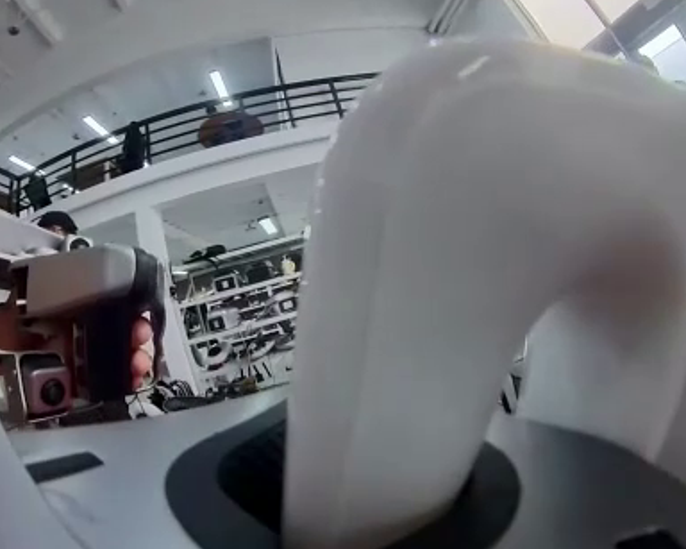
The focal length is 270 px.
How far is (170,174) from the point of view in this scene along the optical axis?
231.6 cm

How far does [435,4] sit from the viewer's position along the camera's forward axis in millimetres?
2714

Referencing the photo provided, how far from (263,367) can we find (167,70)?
14.466 ft

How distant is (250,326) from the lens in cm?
253.1

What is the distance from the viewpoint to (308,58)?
2764 millimetres

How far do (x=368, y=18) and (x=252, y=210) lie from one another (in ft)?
10.456

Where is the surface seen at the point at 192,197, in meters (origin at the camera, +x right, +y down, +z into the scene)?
(-1.561, -0.755, 2.504)

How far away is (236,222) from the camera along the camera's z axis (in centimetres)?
382.7

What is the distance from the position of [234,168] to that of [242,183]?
0.162 metres

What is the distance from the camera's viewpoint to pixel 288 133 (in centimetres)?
246.7

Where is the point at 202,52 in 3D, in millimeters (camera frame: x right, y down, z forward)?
(-2109, -3152, 2911)

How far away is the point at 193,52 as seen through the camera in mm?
2852

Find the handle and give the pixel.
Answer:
[443, 319]

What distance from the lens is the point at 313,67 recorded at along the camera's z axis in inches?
108.66

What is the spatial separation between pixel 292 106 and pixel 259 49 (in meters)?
1.605
